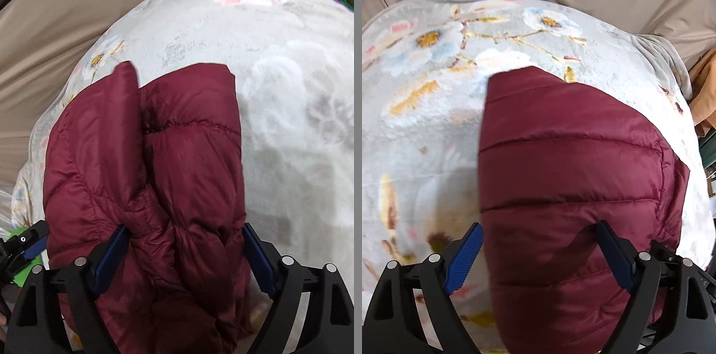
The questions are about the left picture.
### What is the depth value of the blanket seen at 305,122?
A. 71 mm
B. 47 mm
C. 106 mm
C

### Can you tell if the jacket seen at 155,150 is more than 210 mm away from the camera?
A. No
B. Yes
A

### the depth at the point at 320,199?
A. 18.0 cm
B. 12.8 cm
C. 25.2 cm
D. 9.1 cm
D

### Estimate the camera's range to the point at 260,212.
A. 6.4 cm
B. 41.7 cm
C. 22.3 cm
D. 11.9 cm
D

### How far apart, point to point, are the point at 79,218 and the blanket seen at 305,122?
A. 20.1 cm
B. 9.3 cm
A

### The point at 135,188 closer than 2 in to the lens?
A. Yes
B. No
B

